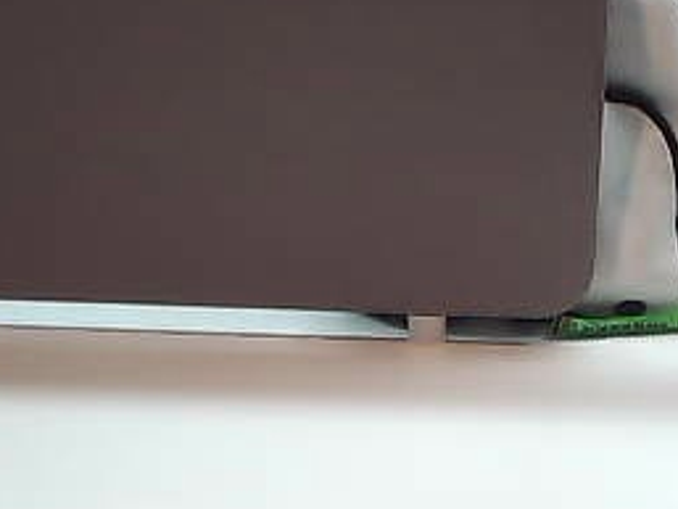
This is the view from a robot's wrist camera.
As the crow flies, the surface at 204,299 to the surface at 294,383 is 97 mm.
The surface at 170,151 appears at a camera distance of 718 mm.
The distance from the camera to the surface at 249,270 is 733 mm.
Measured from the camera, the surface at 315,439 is 606 mm away.
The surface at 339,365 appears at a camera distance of 705 mm.
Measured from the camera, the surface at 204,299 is 744 mm away.
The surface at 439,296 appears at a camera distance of 719 mm.
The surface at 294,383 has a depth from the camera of 679 mm.
